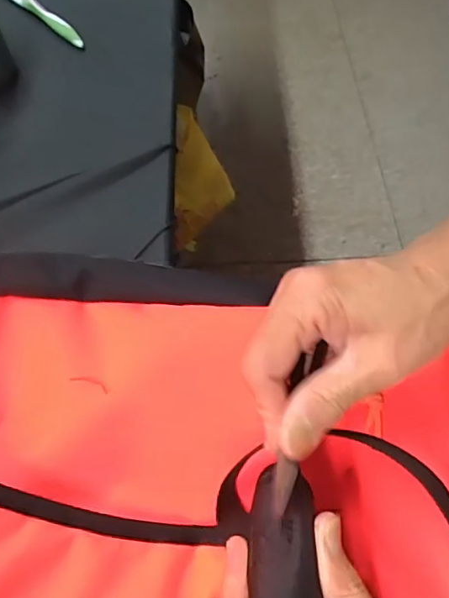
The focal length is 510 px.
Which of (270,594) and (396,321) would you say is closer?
(270,594)

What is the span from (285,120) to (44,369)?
4.716ft

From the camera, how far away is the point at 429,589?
0.262 meters

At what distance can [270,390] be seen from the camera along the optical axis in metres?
0.230

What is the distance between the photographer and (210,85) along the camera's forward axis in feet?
5.465

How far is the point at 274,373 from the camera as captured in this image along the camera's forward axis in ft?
0.748

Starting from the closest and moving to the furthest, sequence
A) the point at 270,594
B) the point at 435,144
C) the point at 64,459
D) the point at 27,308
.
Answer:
the point at 270,594 → the point at 64,459 → the point at 27,308 → the point at 435,144

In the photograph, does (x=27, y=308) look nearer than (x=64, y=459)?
No

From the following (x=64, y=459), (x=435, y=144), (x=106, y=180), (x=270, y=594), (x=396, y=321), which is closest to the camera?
(x=270, y=594)

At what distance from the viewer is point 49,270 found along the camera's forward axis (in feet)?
1.074

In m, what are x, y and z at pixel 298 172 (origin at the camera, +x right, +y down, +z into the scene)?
(0.208, -0.358, 1.435)

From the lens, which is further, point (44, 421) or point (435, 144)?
point (435, 144)

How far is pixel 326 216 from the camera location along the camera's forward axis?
53.30 inches

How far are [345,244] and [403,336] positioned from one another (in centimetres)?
115.1

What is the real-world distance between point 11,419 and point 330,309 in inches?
7.44

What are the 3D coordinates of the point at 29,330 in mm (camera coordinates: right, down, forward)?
(-119, 19, 305)

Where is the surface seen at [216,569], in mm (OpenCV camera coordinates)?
(-4, 135, 257)

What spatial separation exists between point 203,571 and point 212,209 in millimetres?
600

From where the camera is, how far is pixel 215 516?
10.79 inches

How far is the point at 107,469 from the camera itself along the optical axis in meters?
0.281

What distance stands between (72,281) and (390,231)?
1157 mm

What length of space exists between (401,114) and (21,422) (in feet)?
5.033

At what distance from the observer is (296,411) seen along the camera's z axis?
0.222 m
